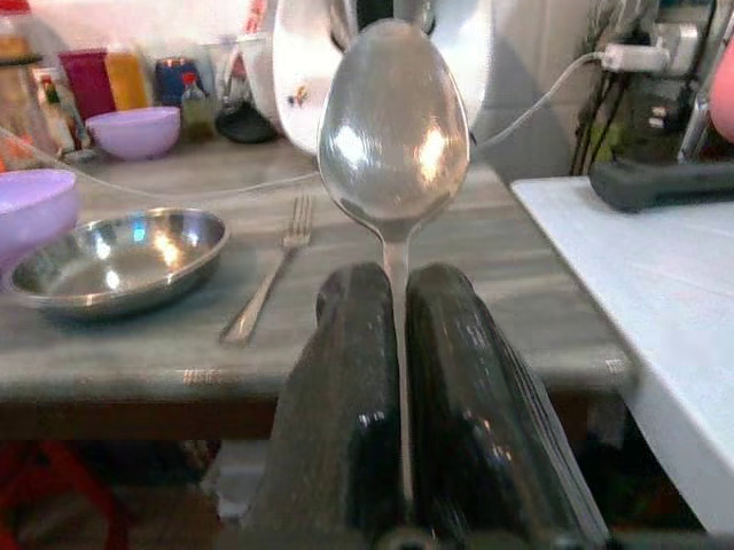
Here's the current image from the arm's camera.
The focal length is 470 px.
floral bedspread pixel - No floral bedspread in this image
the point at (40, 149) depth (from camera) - 63.7 cm
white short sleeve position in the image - White short sleeve not found
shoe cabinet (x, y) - Can't see any shoe cabinet
